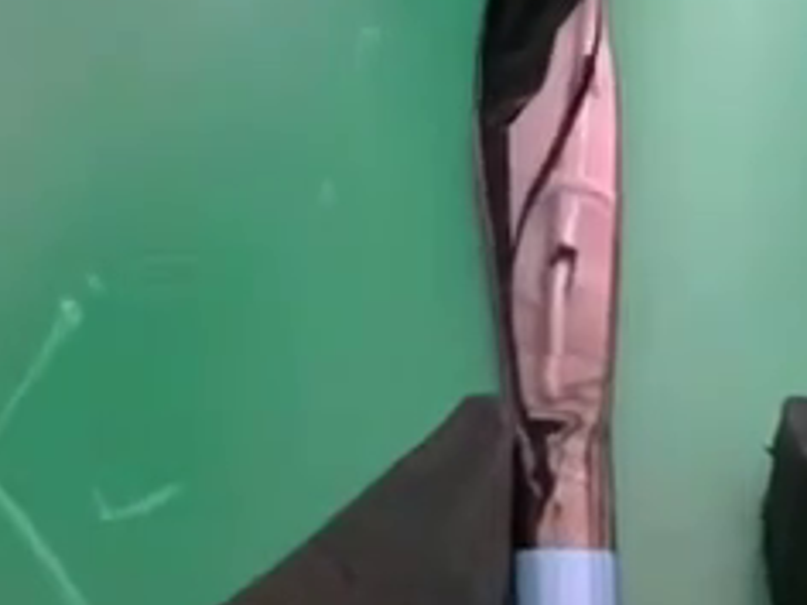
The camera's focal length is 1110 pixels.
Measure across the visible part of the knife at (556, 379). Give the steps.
Actual span ≈ 1.0 cm
Opposite edges: (504, 381), (613, 377)
Span in the image = sqrt((613 - 504)^2 + (381 - 377)^2) = 109 px
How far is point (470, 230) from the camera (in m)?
0.125
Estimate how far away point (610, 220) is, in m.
0.112
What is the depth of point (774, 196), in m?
0.123
